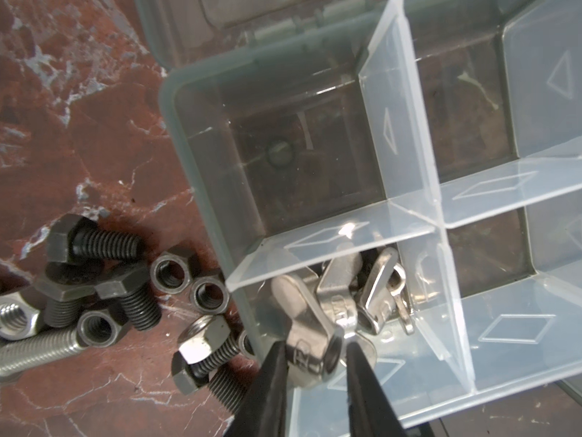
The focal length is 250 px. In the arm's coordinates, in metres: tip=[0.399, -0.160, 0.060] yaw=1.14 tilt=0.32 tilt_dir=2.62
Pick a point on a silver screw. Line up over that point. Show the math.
Silver screw: pixel (29, 353)
Going straight down, the gripper lands at: (318, 359)
Error right in the image ≈ -0.149 m
Error up in the image ≈ -0.020 m (as if seen from straight overhead; perspective puts the point's pixel above the landing spot)
Image right, in the arm's axes = (cos(yaw), sin(yaw)) = (cos(1.14), sin(1.14)) = (0.418, 0.909)
Image up, in the arm's axes = (-sin(yaw), cos(yaw)) = (-0.909, 0.418)
Move = error right × image right + error up × image up = -0.149 × (0.418, 0.909) + (-0.020) × (-0.909, 0.418) = (-0.044, -0.144) m
Target = tip + move = (0.399, -0.160) + (-0.044, -0.144) = (0.355, -0.304) m
Distance to move = √((-0.044)² + (-0.144)²) = 0.151 m
Lined up to begin with (within 0.02 m)? 0.151 ≥ 0.02, so no
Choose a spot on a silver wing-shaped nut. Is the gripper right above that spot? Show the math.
Silver wing-shaped nut: pixel (309, 321)
Going straight down, the gripper lands at: (318, 359)
Error right in the image ≈ -0.003 m
Error up in the image ≈ 0.010 m
Image right, in the arm's axes = (cos(yaw), sin(yaw)) = (cos(1.14), sin(1.14)) = (0.418, 0.909)
Image up, in the arm's axes = (-sin(yaw), cos(yaw)) = (-0.909, 0.418)
Move = error right × image right + error up × image up = -0.003 × (0.418, 0.909) + 0.010 × (-0.909, 0.418) = (-0.010, 0.001) m
Target = tip + move = (0.399, -0.160) + (-0.010, 0.001) = (0.389, -0.159) m
Distance to move = √((-0.010)² + 0.001²) = 0.010 m
Lined up (within 0.02 m)? 0.010 < 0.02, so yes
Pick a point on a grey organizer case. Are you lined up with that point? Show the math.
Grey organizer case: pixel (184, 125)
Going straight down, the gripper lands at: (318, 359)
Error right in the image ≈ -0.045 m
Error up in the image ≈ 0.082 m
Image right, in the arm's axes = (cos(yaw), sin(yaw)) = (cos(1.14), sin(1.14)) = (0.418, 0.909)
Image up, in the arm's axes = (-sin(yaw), cos(yaw)) = (-0.909, 0.418)
Move = error right × image right + error up × image up = -0.045 × (0.418, 0.909) + 0.082 × (-0.909, 0.418) = (-0.093, -0.007) m
Target = tip + move = (0.399, -0.160) + (-0.093, -0.007) = (0.306, -0.167) m
Distance to move = √((-0.093)² + (-0.007)²) = 0.093 m
Lined up (within 0.02 m)? 0.093 ≥ 0.02, so no
